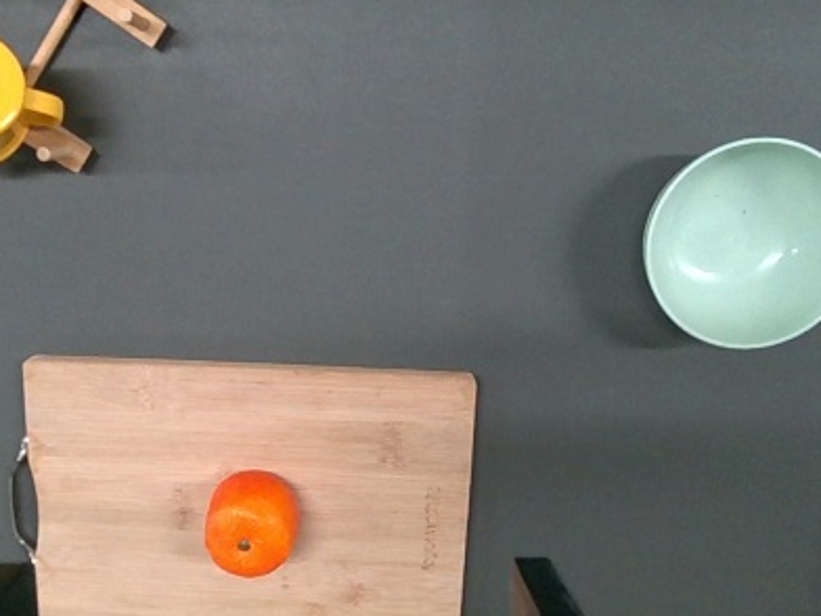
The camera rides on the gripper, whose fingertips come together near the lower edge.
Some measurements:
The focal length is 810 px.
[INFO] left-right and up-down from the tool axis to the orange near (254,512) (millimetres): left: 41; down: 112
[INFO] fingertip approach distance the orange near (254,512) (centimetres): 38.1
